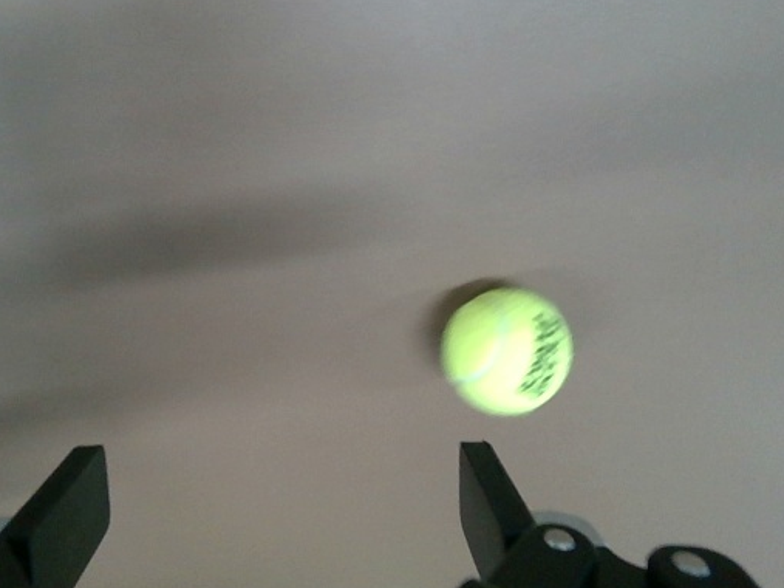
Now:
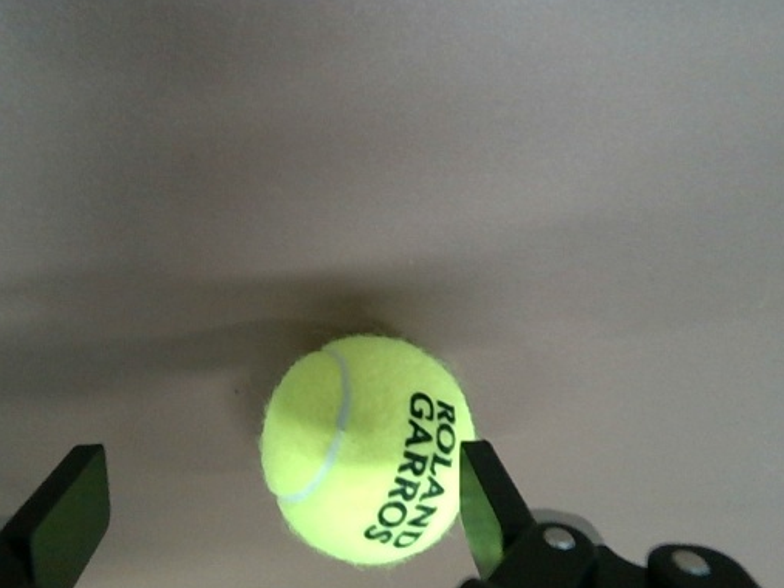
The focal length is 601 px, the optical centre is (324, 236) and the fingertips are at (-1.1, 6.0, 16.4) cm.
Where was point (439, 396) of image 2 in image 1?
[549, 316]
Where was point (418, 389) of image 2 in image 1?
[538, 312]
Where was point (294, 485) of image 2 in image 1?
[472, 370]
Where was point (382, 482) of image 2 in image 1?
[524, 361]
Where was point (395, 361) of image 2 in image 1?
[524, 299]
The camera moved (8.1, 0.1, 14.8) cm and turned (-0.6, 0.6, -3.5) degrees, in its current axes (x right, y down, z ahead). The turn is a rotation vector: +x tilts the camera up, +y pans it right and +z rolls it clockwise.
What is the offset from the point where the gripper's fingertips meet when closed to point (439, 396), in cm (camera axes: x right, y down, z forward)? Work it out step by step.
Same point in image 1: (549, 316)
Lens distortion: small
Corrected for the turn = (549, 316) rotated by (0.6, -0.6, 3.5) degrees = (536, 323)
Disparity in x = 536 − 439 = 97 px
Pixels from centre = 536 − 324 = 212 px
Depth = (focal length × move right − pixels from centre × move ahead) ÷ disparity = (601 × 8.1 − 212 × 14.8) ÷ 97 = (4868.1 − 3137.6) ÷ 97 = 1730.5 ÷ 97 = 17.8 cm
Right of the camera = (x − centre x) × depth ÷ focal length = (439 − 324) × 17.8 ÷ 601 = 3.4 cm
Down from the camera = (y − centre y) × depth ÷ focal length = (396 − 236) × 17.8 ÷ 601 = 4.7 cm
Offset = (right, down, depth) − fingertips = (3.4, 4.7, 17.8) − (-1.1, 6.0, 16.4) = (4.5, -1.3, 1.4) cm
Between the fingers? no
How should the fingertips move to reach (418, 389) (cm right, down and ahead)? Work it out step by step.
Same point in image 1: (538, 312)
Lens distortion: small
Corrected for the turn = (538, 312) rotated by (0.6, -0.6, 3.5) degrees = (526, 318)
Disparity in x = 526 − 418 = 108 px
Pixels from centre = 526 − 324 = 202 px
Depth = (focal length × move right − pixels from centre × move ahead) ÷ disparity = (601 × 8.1 − 202 × 14.8) ÷ 108 = (4868.1 − 2989.6) ÷ 108 = 1878.5 ÷ 108 = 17.4 cm
Right of the camera = (x − centre x) × depth ÷ focal length = (418 − 324) × 17.4 ÷ 601 = 2.7 cm
Down from the camera = (y − centre y) × depth ÷ focal length = (389 − 236) × 17.4 ÷ 601 = 4.4 cm
Offset = (right, down, depth) − fingertips = (2.7, 4.4, 17.4) − (-1.1, 6.0, 16.4) = (3.8, -1.6, 1.0) cm
Between the fingers? maybe
